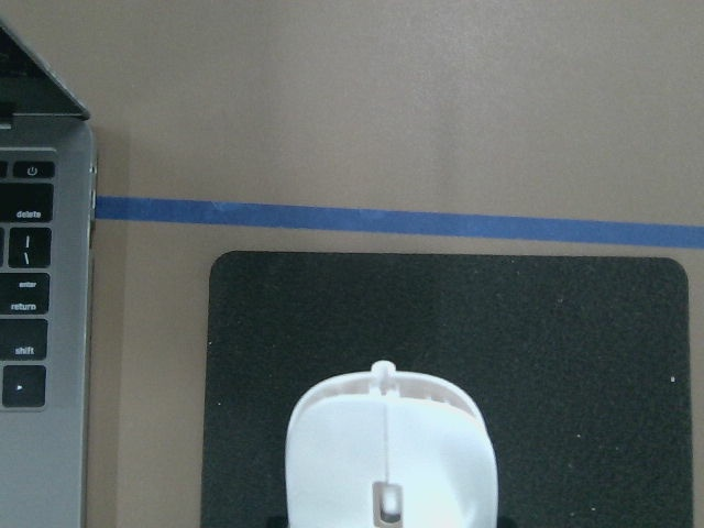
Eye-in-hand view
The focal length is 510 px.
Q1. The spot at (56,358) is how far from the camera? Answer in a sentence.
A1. Seen from the camera, the spot at (56,358) lies at a depth of 0.209 meters.

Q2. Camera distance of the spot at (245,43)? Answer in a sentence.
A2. In this image, the depth of the spot at (245,43) is roughly 0.226 meters.

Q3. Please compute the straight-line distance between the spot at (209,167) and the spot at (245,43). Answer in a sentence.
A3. The distance of the spot at (209,167) from the spot at (245,43) is about 0.058 meters.

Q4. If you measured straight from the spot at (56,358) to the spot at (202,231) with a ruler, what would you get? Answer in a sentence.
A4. The straight-line distance between the spot at (56,358) and the spot at (202,231) is 0.078 meters.

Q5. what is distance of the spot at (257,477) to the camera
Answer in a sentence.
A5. The camera depth at the spot at (257,477) is 0.214 meters.

